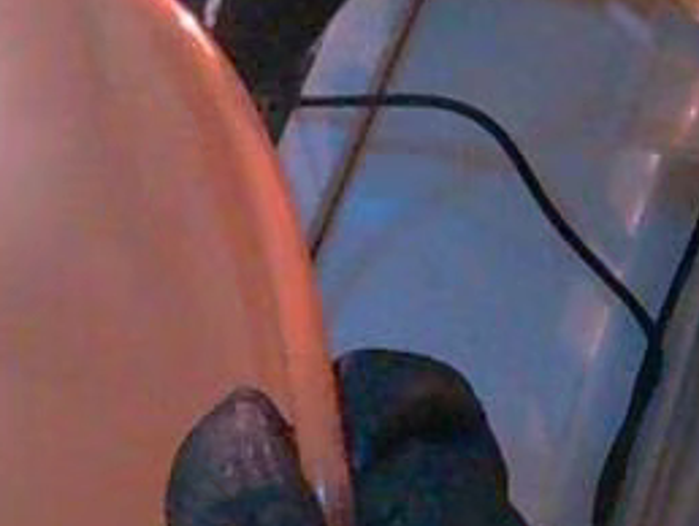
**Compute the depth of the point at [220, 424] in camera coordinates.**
Roughly 86 mm.

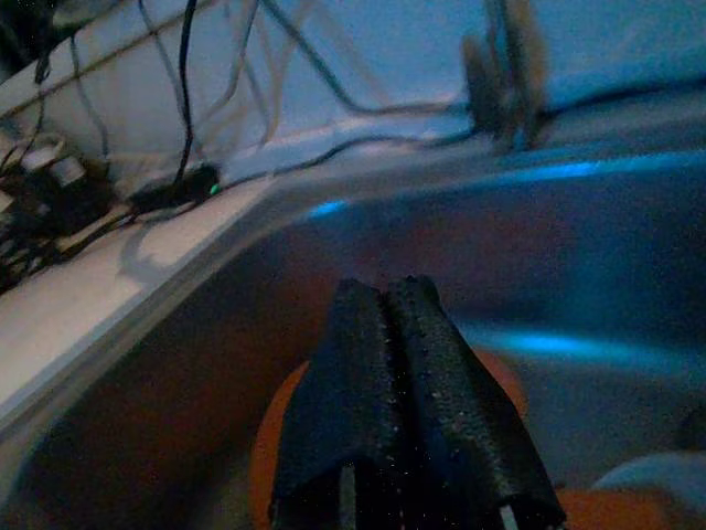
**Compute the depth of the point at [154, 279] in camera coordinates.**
Roughly 378 mm.

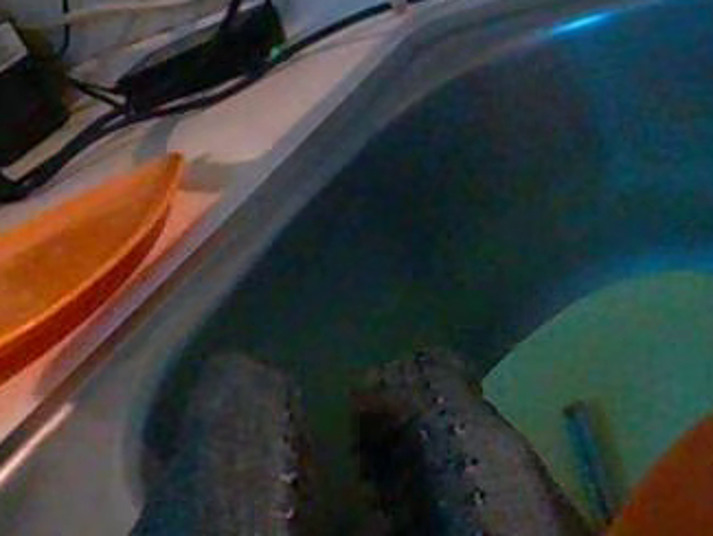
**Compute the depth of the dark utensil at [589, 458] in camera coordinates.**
Roughly 398 mm.

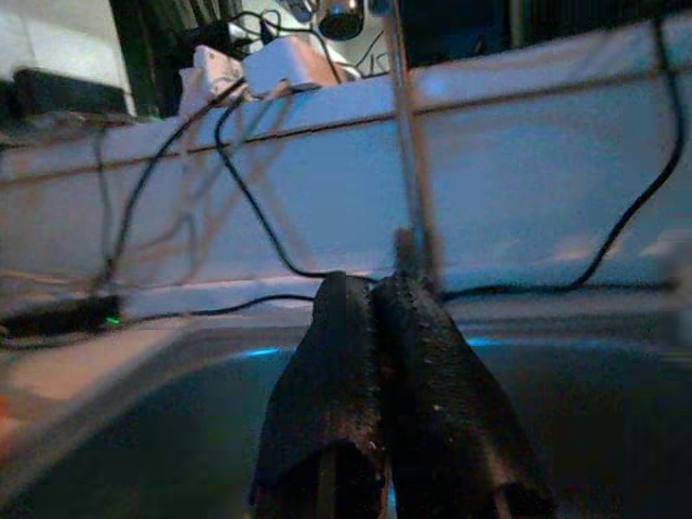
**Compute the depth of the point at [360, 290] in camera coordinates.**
Roughly 84 mm.

